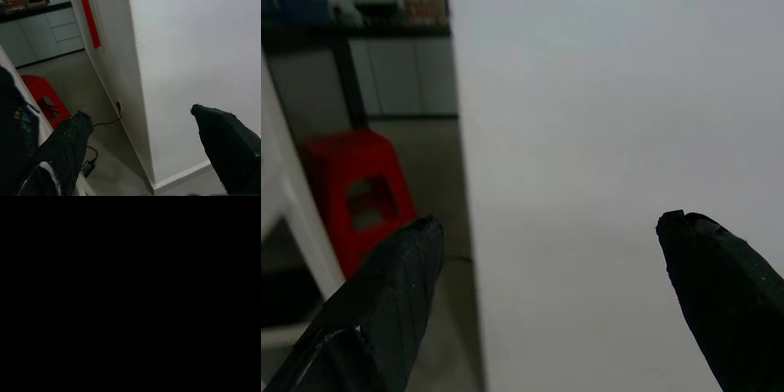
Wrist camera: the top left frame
**Question:** Please estimate how far the point at (217,19) lies from the point at (85,118). Use millimeters. Reply in plain English.
**Answer:** I'd say 439 millimeters.

**Question:** Please estimate how far the point at (152,67) lies from the point at (159,81). Use millimeters. Reply in plain English.
**Answer:** I'd say 49 millimeters.

**Question:** Please estimate how far the point at (125,167) lies from the point at (179,51). Use millimeters. Reply in plain English.
**Answer:** I'd say 709 millimeters.

